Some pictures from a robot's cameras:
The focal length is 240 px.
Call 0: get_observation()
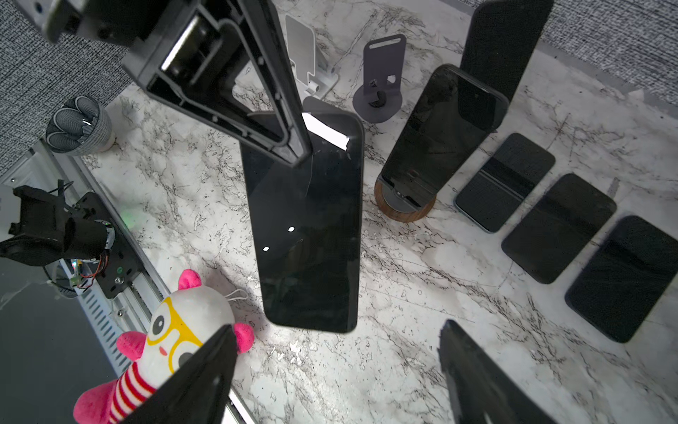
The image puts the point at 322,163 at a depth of 13.8 cm.
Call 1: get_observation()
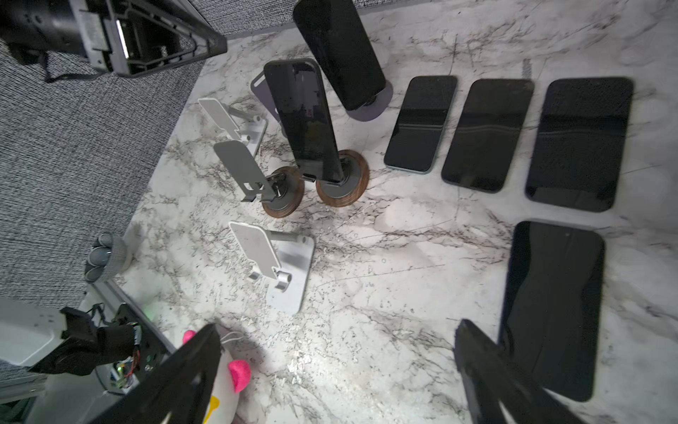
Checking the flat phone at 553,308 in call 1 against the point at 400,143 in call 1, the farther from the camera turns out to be the point at 400,143 in call 1.
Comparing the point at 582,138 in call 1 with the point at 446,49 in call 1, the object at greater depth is the point at 446,49 in call 1.
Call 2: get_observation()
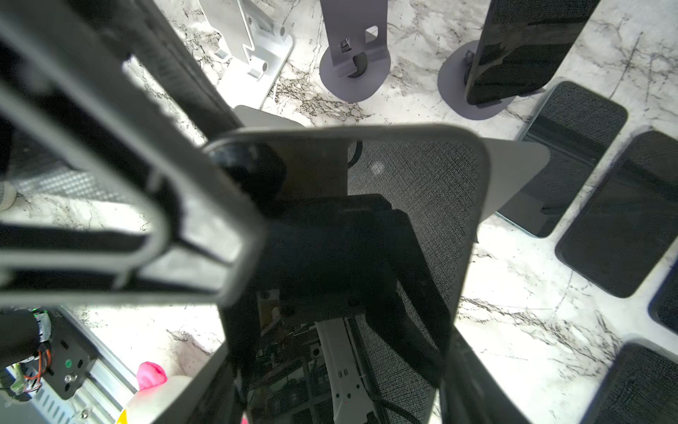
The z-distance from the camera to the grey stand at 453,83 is 27.0 cm.
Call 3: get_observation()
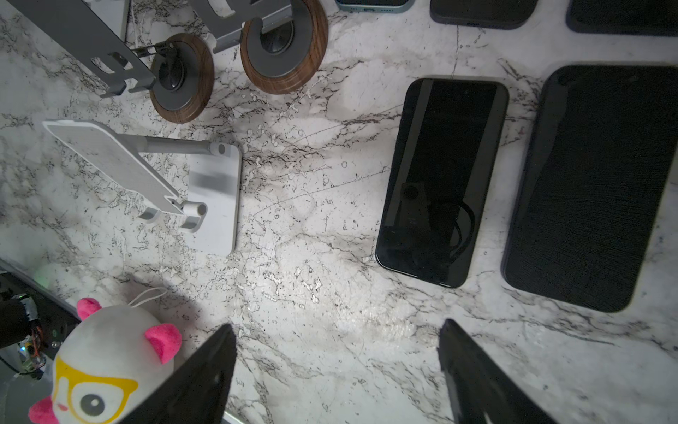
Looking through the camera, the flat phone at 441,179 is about 18.7 cm away.
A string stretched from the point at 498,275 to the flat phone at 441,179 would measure 8.1 cm.
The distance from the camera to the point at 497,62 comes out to 17.9 cm.
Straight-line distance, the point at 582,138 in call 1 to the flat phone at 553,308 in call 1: 17.5 cm.
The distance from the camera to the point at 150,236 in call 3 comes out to 29.7 cm.
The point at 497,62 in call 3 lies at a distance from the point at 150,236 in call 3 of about 39.6 cm.
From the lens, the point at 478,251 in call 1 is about 27.8 cm away.
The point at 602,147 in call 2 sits 23.5 cm from the camera.
